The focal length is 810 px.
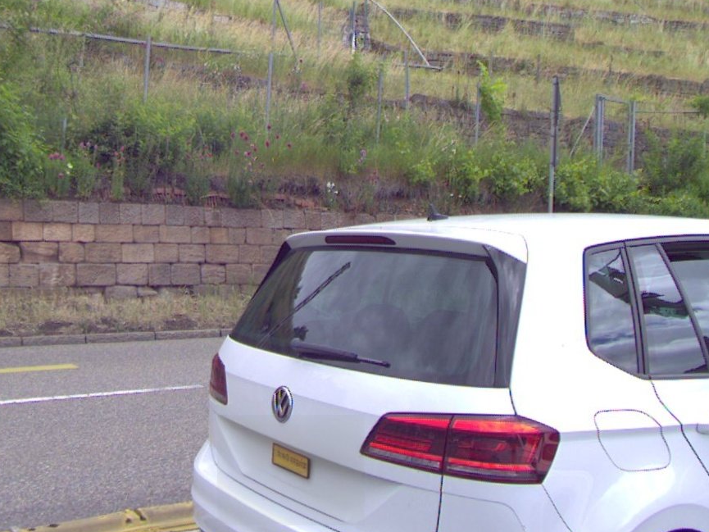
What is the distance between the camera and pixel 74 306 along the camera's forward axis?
10.5 m

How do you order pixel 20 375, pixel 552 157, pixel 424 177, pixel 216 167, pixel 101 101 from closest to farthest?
pixel 20 375 → pixel 216 167 → pixel 101 101 → pixel 424 177 → pixel 552 157

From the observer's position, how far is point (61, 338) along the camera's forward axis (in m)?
9.79

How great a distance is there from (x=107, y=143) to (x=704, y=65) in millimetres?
26386

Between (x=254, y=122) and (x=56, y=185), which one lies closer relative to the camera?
(x=56, y=185)

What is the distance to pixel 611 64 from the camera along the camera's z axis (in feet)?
101

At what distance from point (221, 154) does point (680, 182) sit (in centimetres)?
1155

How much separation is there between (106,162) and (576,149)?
11.4 meters

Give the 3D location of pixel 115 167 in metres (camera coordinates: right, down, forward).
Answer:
(-3.48, -1.38, 11.38)

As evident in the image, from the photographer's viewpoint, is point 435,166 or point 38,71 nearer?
point 38,71

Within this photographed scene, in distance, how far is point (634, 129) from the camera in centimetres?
2093

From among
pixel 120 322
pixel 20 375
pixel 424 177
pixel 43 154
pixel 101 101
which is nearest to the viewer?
pixel 20 375

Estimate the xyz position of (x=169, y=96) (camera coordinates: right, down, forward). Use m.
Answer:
(-3.29, -2.90, 13.98)

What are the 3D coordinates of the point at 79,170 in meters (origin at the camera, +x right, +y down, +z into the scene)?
(-3.91, -1.30, 11.00)

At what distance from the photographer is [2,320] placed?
31.5 feet

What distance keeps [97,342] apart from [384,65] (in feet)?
39.1

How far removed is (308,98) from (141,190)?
15.3 feet

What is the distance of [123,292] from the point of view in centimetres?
1129

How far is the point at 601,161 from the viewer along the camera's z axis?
18.9m

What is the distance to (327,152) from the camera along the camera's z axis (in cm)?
1404

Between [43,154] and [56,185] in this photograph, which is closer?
[56,185]

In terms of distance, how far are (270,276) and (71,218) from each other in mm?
9586

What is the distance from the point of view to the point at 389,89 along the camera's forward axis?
22.0m
